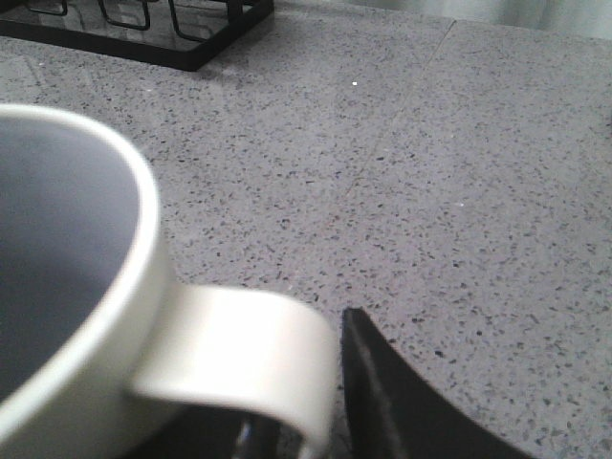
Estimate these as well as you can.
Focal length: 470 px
In this picture, how far from the camera is the spot at pixel x=521, y=330? [inches]
Around 6.1 inches.
What's the front-to-back distance from the spot at pixel x=321, y=185 to the spot at pixel x=465, y=100, relative to the camera? [inches]
Around 2.3 inches.
The spot at pixel x=1, y=139 is how far from the camera? [inches]
Around 3.2 inches.
Of the spot at pixel x=374, y=366 and the spot at pixel x=496, y=173, which one is farther from the camera?
The spot at pixel x=496, y=173.
What's the camera's distance to the spot at pixel x=33, y=51? [inches]
Around 13.8 inches.
Could you work out the distance between the spot at pixel x=321, y=185 and the spot at pixel x=496, y=173? [inches]
Around 3.2 inches.
